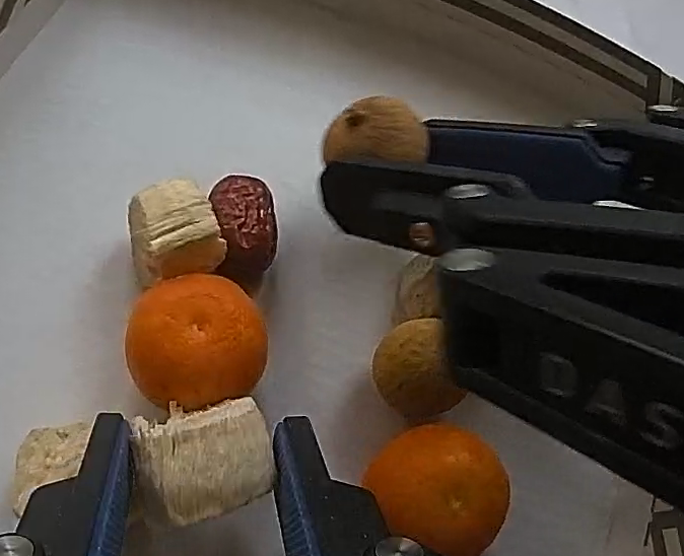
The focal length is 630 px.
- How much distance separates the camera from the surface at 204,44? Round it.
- Its depth is about 19 centimeters.
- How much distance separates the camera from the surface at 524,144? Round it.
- Its depth is about 14 centimeters.
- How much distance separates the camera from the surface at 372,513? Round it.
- Its depth is about 9 centimeters.
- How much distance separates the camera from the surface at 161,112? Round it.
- Its depth is about 18 centimeters.
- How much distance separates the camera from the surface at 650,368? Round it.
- Its depth is about 6 centimeters.
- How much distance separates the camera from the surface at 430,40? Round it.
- Its depth is about 21 centimeters.
